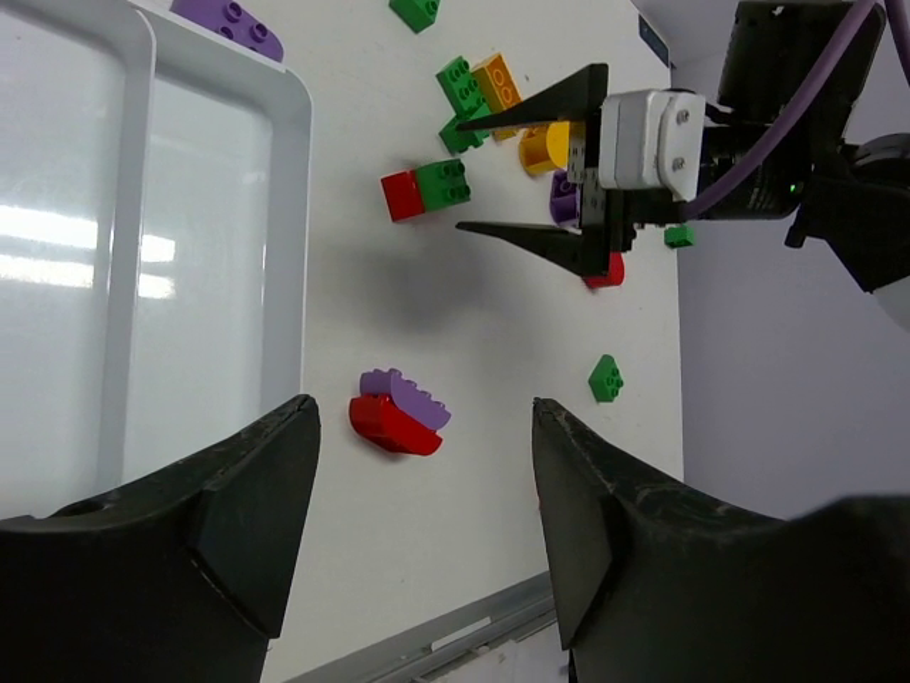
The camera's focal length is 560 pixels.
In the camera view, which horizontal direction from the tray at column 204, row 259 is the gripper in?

right

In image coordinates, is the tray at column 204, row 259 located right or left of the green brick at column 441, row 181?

left

